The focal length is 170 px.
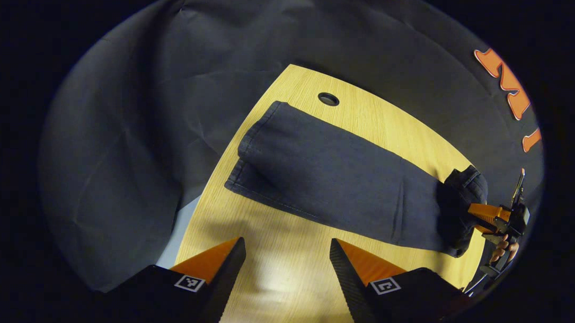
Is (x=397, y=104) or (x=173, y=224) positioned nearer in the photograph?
(x=397, y=104)

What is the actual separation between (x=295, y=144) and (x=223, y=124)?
1.604 feet

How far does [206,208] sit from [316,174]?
18.8 cm

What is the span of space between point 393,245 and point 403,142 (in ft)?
0.97

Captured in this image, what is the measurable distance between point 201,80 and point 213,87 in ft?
0.19

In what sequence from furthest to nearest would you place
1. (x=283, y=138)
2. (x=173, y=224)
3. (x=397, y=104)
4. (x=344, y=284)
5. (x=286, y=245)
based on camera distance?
1. (x=173, y=224)
2. (x=397, y=104)
3. (x=283, y=138)
4. (x=286, y=245)
5. (x=344, y=284)

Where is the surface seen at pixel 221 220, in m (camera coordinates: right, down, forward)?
(-0.098, 0.097, 0.222)

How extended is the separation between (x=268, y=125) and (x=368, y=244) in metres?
0.30

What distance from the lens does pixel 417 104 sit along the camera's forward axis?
1.260 ft

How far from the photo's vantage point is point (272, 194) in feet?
0.82

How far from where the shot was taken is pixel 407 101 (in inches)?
15.54

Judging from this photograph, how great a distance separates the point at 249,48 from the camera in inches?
15.97

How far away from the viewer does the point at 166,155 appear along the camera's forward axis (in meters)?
0.61

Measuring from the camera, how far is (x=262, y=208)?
24.2 cm

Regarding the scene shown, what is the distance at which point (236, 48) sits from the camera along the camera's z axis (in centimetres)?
40.3

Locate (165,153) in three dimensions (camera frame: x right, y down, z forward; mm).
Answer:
(-532, -51, 602)

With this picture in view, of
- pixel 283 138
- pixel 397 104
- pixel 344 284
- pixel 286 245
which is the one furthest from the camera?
pixel 397 104

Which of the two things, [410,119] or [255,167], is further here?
[410,119]

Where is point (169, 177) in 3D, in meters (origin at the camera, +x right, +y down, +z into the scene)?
(-0.577, 0.078, 0.679)

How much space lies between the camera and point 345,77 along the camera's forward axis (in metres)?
0.42

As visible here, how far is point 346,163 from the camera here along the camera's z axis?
0.30 metres

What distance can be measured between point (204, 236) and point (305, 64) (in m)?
0.54
